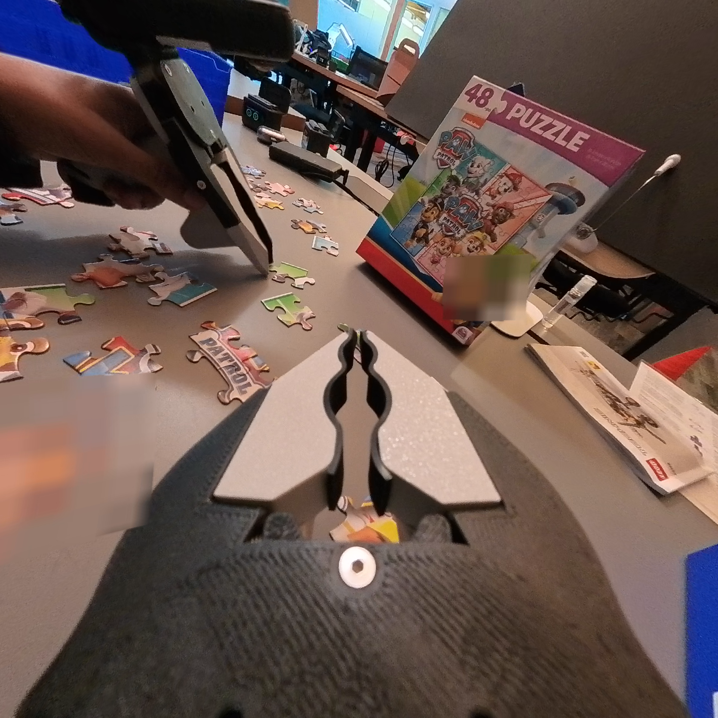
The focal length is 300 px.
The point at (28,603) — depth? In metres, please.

Around 0.111 m

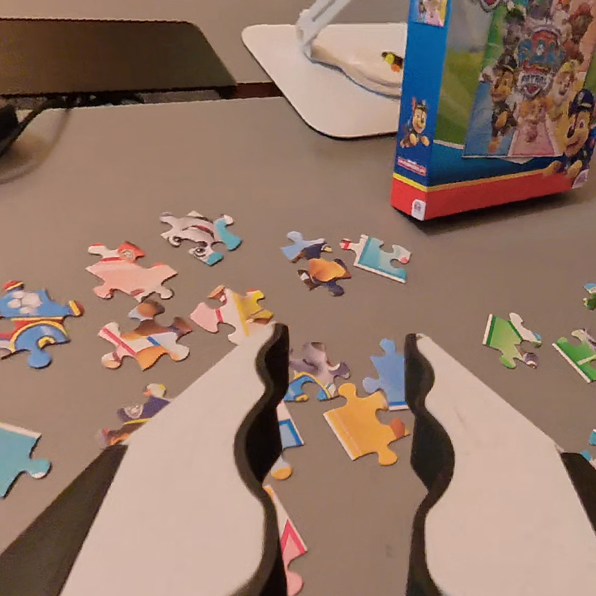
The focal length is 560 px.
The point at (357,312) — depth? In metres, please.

Around 0.359 m

